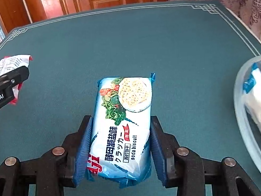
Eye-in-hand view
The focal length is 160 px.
[request] I'm wondering whether the blue biscuit pack at 124,125 is less wide than 1.7 cm. True or false?
[reply] False
[request] Give me the depth of the blue biscuit pack at 124,125. Use centimetres.
[reply] 10
